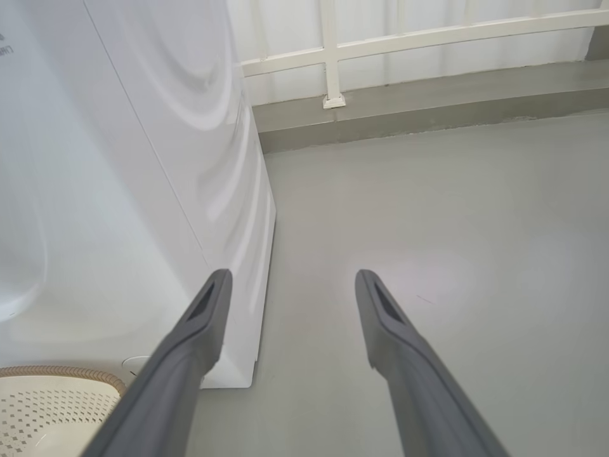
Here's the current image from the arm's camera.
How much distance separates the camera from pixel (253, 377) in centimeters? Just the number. 48.0
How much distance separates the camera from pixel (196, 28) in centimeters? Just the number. 37.6
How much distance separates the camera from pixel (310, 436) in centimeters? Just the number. 40.6
